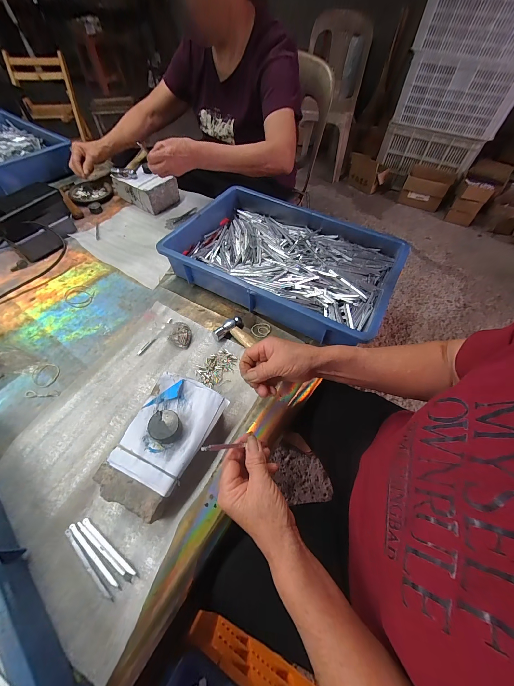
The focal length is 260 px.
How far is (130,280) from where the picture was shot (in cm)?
53.6

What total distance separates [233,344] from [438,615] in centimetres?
37.9

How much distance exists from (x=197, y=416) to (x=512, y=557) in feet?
1.003

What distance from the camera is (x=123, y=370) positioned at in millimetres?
422

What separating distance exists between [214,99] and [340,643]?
42.15 inches

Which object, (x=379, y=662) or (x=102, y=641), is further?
(x=102, y=641)

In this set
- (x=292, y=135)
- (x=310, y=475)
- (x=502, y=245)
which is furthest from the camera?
(x=502, y=245)

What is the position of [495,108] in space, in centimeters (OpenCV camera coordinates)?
(107.9, -105.6, 115.9)

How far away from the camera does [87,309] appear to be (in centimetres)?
49.5

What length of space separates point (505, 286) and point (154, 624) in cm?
165.3

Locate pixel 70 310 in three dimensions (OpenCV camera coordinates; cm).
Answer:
(-35.6, -6.2, 48.9)

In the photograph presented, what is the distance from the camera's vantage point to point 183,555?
30.4 cm

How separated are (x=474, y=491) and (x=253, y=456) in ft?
0.627

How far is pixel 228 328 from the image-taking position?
468 mm

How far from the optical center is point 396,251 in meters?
0.526

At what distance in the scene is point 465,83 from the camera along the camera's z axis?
1.148 m

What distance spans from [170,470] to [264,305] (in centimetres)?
30.2

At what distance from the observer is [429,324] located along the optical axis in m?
1.114

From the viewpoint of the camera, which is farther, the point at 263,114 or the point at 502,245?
the point at 502,245

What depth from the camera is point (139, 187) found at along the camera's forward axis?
627 millimetres

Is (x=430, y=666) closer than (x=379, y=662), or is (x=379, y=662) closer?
(x=430, y=666)

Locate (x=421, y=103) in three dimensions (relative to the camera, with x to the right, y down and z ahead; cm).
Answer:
(81.7, -118.8, 127.7)

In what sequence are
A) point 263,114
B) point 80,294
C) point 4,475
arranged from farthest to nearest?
point 263,114
point 80,294
point 4,475
